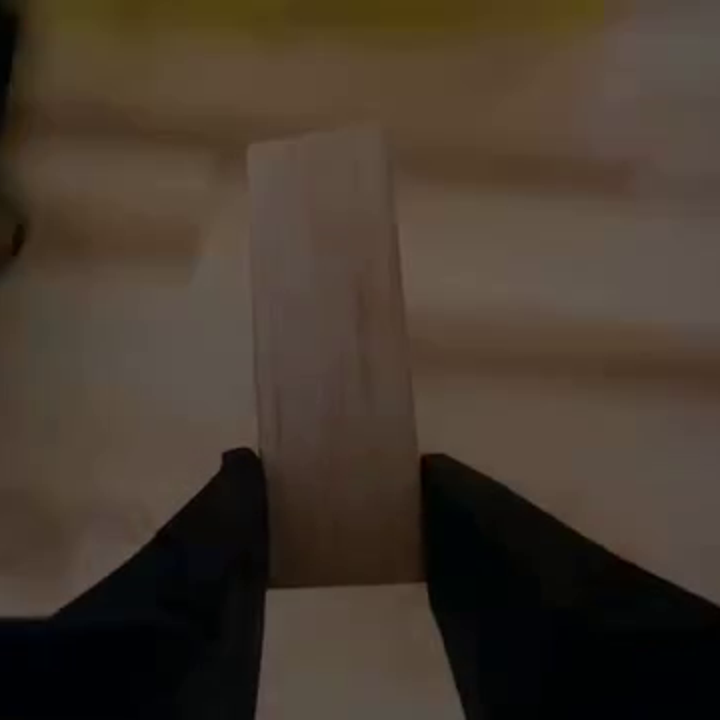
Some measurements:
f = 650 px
Q: How long is the wooden block @ (331, 339) in actual size? Round it. Answer in a sentence.
A: The object referred to as the wooden block @ (331, 339) is roughly 7 cm long.
Q: Does the wooden block @ (331, 339) stretch wider than 4.8 cm?
A: no
